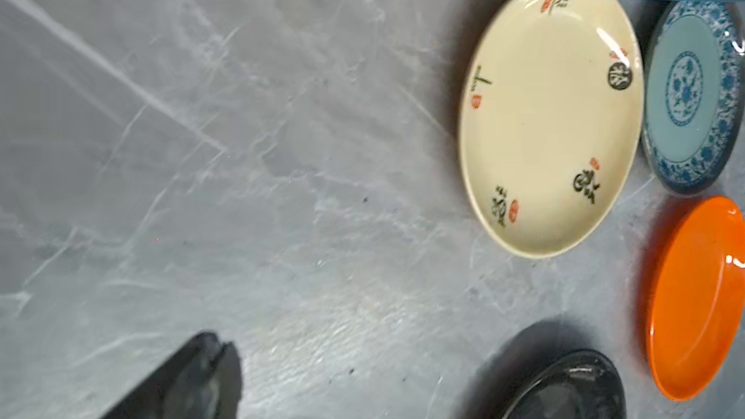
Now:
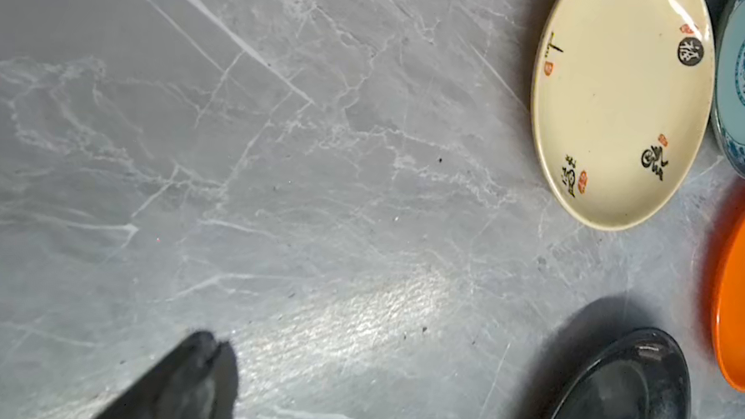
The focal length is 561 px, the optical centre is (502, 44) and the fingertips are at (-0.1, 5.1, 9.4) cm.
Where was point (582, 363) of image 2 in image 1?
[518, 389]
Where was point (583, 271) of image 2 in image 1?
[517, 298]
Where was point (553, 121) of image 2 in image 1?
[482, 153]
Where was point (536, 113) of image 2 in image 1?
[463, 147]
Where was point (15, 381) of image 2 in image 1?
out of view
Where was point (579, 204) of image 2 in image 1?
[509, 234]
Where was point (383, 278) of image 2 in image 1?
[306, 324]
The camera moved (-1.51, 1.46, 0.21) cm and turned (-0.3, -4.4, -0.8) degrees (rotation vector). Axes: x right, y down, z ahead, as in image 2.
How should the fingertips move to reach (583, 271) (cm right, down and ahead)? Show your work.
Match in image 1: (517, 298)
Lens distortion: small
Without the rotation = (517, 298) rotated by (0.3, 4.4, 0.8) degrees = (557, 296)
Parallax in x = 557 - 583 = -26 px
Pixels from centre = 557 - 502 = 55 px
Depth = (focal length * move right - pixels from centre * move ahead) / parallax = (561 * (-1.51) - 55 * 0.21) / (-26) = (-847.11 - 11.55) / (-26) = -858.66 / (-26) = 33.0 cm
Right of the camera: about 4.8 cm
Down from the camera: about 12.5 cm
From the fingertips = (right, down, depth) - fingertips = (4.8, 12.5, 33.0) - (-0.1, 5.1, 9.4) = (4.9, 7.4, 23.6) cm
Between the fingers? no
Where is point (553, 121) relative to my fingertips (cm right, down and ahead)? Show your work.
Match in image 1: (482, 153)
Lens distortion: small
Without the rotation = (482, 153) rotated by (0.3, 4.4, 0.8) degrees = (524, 150)
Parallax in x = 524 - 553 = -29 px
Pixels from centre = 524 - 502 = 22 px
Depth = (focal length * move right - pixels from centre * move ahead) / parallax = (561 * (-1.51) - 22 * 0.21) / (-29) = (-847.11 - 4.62) / (-29) = -851.73 / (-29) = 29.4 cm
Right of the camera: about 2.7 cm
Down from the camera: about 3.8 cm
From the fingertips = (right, down, depth) - fingertips = (2.7, 3.8, 29.4) - (-0.1, 5.1, 9.4) = (2.8, -1.3, 20.0) cm
Between the fingers? no
